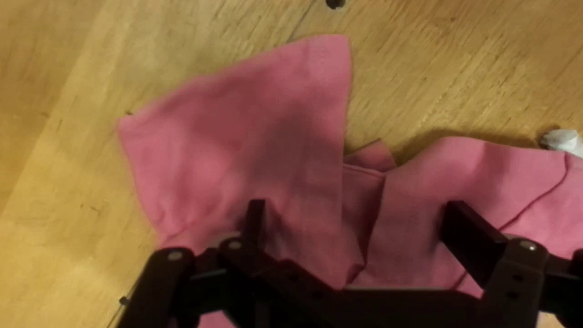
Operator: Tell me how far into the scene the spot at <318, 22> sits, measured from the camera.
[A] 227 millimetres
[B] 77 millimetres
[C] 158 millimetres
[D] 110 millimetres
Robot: C
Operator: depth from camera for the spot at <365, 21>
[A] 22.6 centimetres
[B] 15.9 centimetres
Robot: B
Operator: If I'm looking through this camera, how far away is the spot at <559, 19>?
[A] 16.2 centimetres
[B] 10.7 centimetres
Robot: A
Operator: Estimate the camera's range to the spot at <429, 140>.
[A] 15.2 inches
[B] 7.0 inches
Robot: B
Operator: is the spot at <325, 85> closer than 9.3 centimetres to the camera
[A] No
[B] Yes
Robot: A
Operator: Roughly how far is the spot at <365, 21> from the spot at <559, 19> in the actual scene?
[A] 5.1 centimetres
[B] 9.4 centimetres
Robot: B
